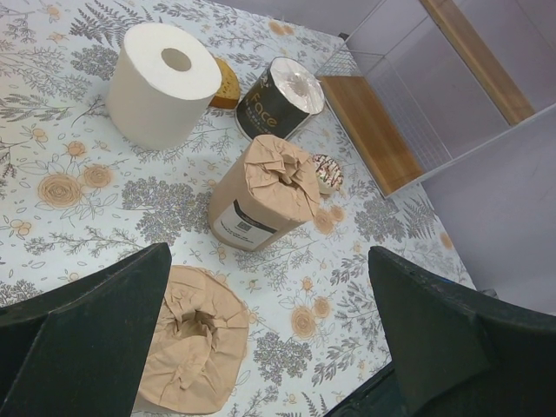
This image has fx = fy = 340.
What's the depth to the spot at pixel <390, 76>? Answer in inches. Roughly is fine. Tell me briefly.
The depth of the spot at pixel <390, 76> is 32 in.
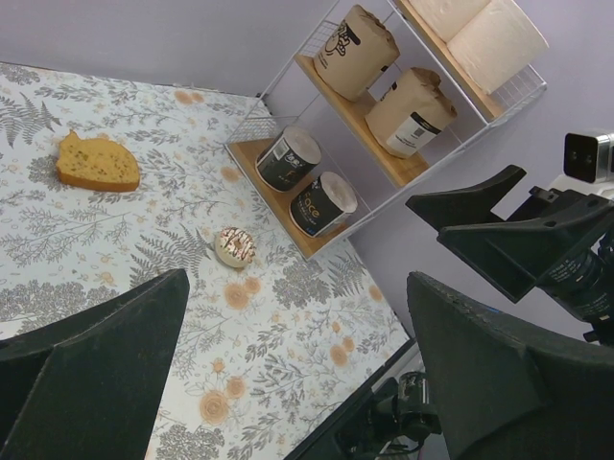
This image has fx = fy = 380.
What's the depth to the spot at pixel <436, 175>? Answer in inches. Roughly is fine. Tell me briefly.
The depth of the spot at pixel <436, 175> is 31 in.
